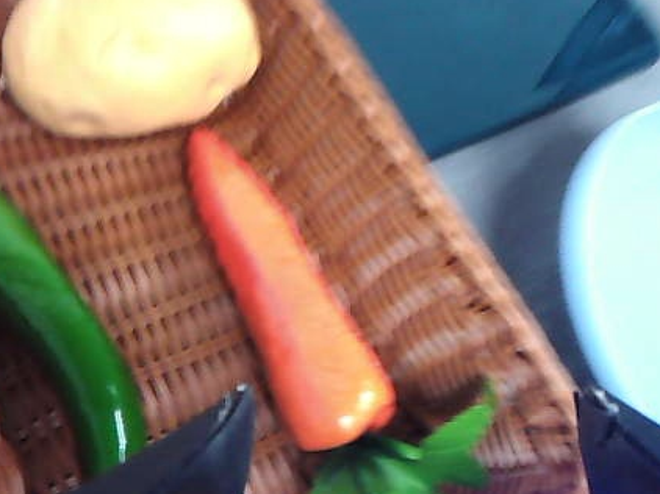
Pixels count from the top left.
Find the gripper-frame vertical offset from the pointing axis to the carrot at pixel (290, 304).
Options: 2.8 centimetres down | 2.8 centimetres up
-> 2.8 centimetres down
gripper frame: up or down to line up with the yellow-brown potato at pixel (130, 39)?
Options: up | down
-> up
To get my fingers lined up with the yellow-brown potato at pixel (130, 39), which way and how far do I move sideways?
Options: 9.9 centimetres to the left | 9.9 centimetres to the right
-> 9.9 centimetres to the left
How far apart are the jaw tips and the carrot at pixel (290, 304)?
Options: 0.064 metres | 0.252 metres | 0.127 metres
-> 0.127 metres
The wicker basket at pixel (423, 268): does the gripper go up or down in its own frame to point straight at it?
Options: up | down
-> down
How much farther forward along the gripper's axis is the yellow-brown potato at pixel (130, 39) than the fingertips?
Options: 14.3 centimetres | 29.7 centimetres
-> 14.3 centimetres
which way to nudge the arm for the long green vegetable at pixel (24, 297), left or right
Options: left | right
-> left
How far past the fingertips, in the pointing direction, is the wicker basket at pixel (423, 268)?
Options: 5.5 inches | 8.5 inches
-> 5.5 inches
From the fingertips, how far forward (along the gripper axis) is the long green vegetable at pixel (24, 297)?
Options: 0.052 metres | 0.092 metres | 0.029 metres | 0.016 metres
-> 0.092 metres
